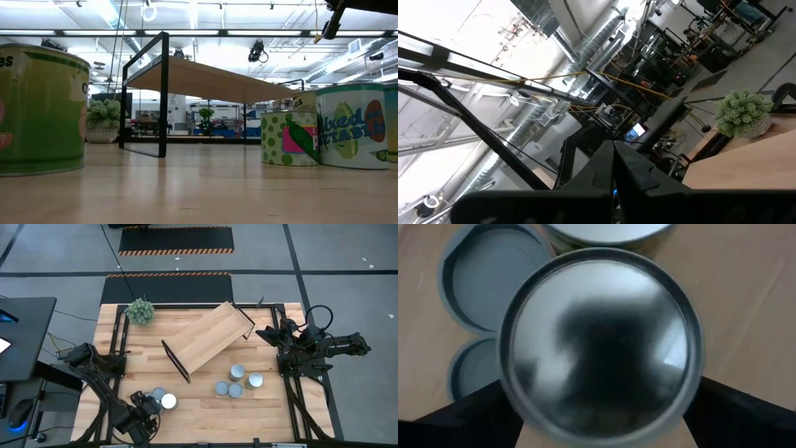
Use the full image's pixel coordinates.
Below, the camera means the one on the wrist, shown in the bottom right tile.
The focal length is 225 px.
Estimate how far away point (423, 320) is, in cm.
18.0
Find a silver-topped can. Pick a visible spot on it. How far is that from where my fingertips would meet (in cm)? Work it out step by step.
Where the fingertips would meet: pixel (606, 379), depth ~ 11.0 cm
Silver-topped can: pixel (601, 345), depth ~ 7.6 cm
Ahead = object depth - fingertip depth = 7.6 - 11.0 = -3.4 cm
Right of the fingertips ~ -0.5 cm
Down from the fingertips ~ -1.7 cm
Total distance = sqrt(ahead**2 + right**2 + down**2) = sqrt((-3.4)**2 + (-0.5)**2 + (-1.7)**2) = 3.8 cm
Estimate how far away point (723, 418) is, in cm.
7.3
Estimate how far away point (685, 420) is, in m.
0.095
